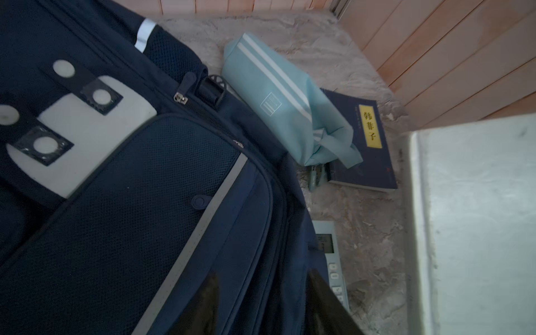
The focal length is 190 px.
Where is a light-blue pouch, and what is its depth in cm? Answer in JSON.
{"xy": [278, 90], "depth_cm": 27.8}
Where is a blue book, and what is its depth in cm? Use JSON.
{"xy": [371, 175], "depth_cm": 32.3}
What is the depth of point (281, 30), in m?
0.413
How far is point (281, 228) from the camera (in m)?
0.183
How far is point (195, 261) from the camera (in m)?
0.154
